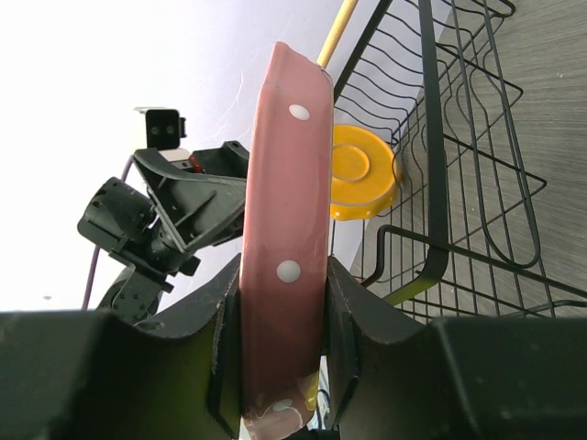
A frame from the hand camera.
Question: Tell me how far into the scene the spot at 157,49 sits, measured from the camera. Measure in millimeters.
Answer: Approx. 589 mm.

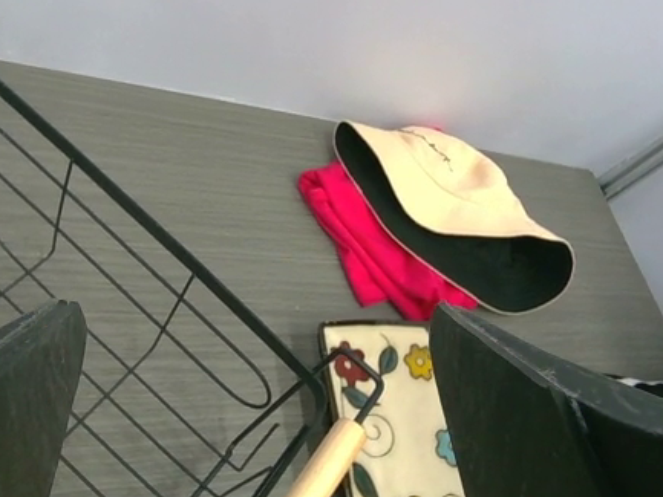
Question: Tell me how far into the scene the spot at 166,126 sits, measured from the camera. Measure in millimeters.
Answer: Approx. 635 mm.

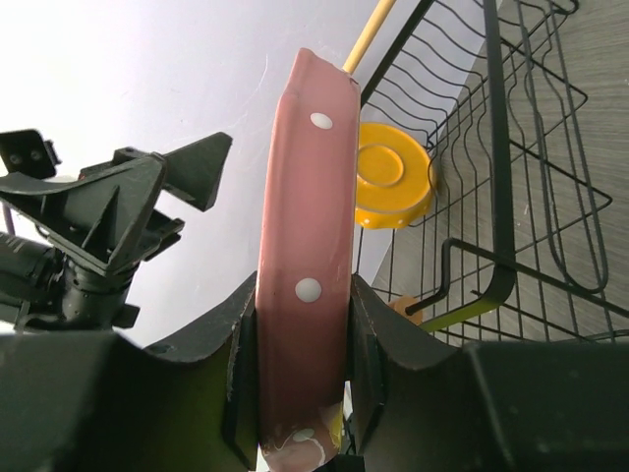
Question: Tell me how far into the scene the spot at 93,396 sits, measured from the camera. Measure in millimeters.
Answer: Approx. 38 mm.

